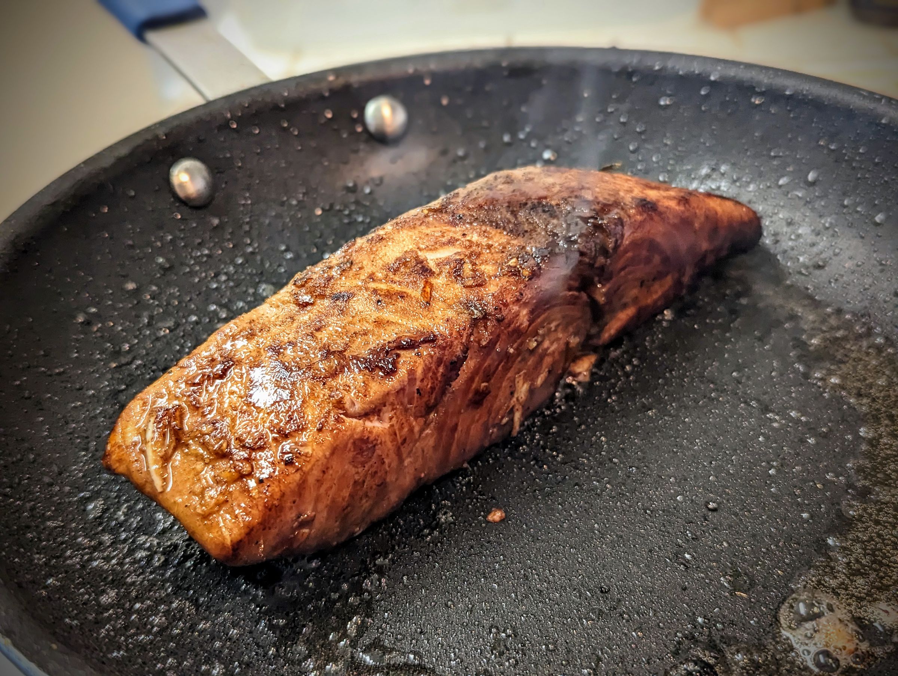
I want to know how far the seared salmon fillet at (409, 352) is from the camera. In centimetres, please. Approx. 16.3 centimetres.
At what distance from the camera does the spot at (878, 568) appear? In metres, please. Approx. 0.164 metres.
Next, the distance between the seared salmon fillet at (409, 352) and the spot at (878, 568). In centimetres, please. Approx. 10.7 centimetres.
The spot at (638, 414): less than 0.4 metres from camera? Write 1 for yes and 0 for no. 1
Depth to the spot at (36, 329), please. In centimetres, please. Approx. 19.2 centimetres.
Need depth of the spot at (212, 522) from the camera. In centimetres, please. Approx. 14.6 centimetres.
